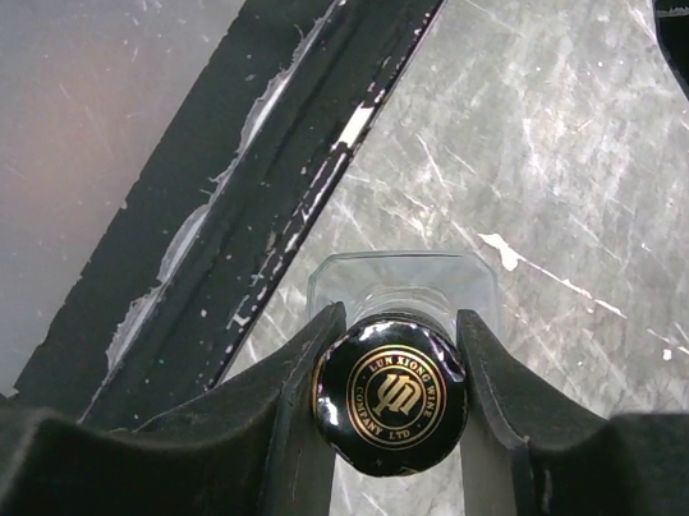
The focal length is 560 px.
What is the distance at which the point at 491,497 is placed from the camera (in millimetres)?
75

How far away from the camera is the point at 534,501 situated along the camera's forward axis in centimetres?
5.0

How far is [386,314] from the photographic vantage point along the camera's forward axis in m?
0.109

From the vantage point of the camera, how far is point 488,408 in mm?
81

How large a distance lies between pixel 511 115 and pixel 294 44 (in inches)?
6.30

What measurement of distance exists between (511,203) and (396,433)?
30.1 cm

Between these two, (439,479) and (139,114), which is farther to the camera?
(139,114)

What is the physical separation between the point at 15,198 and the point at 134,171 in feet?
0.275

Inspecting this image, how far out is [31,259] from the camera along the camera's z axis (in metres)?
0.408

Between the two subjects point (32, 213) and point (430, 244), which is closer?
point (430, 244)

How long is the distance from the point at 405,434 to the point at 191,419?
3.9cm

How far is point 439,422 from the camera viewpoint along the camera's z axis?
9.9cm

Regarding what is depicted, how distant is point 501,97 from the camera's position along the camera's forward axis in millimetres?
378

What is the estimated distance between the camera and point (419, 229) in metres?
0.379

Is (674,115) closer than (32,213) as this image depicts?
Yes

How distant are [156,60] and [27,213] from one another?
137mm

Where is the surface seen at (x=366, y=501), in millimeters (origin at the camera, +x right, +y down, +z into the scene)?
(15, 162, 371)

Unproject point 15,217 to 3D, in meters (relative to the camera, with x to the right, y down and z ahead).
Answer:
(-0.223, -0.028, 0.412)

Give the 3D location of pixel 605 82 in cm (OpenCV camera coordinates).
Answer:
(18.4, -12.5, 36.9)

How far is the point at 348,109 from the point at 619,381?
0.264 m

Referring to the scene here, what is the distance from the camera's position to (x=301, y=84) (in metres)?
0.394
